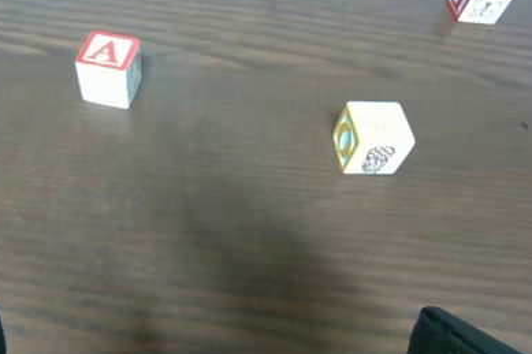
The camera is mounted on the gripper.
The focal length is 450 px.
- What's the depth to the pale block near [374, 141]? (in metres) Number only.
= 0.230
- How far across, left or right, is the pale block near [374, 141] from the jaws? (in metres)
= right: 0.089
